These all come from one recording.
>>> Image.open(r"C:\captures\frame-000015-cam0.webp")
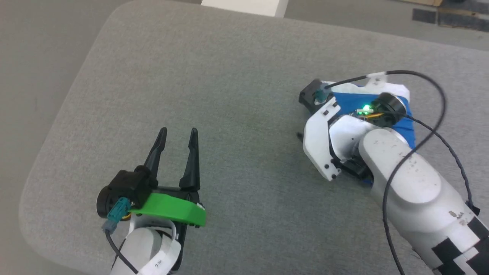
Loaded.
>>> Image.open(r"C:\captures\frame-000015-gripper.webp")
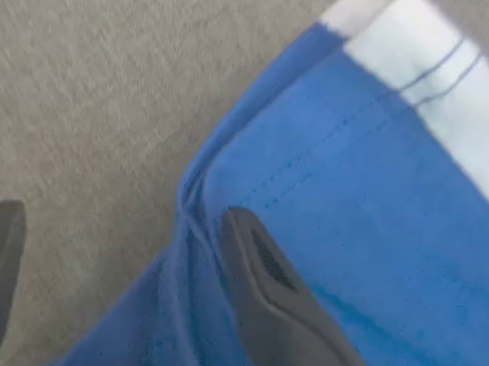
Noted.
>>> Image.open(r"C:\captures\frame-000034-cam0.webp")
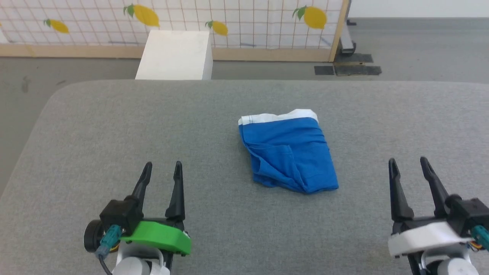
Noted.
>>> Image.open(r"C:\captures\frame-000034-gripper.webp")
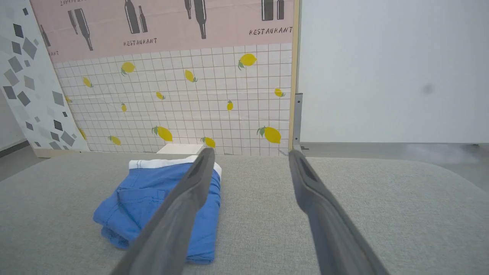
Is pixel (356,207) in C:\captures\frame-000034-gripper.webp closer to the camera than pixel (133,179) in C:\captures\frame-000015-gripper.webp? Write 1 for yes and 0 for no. 0
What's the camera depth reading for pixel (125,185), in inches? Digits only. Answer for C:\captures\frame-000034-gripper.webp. 11.6
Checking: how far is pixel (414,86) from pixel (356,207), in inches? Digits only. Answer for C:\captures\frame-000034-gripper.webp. 36.8
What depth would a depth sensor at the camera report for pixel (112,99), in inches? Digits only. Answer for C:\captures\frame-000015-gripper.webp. 5.6
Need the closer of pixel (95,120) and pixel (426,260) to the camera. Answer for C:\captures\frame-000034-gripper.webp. pixel (426,260)
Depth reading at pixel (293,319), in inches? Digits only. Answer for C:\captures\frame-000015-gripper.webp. 3.3
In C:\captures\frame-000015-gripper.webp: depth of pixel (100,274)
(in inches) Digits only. 5.3
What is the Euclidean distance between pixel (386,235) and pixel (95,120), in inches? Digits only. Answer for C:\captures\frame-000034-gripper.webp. 54.0
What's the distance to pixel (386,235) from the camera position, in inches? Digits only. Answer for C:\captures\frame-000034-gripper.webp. 9.1
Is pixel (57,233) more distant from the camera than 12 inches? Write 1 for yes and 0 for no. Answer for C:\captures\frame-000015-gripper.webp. 0
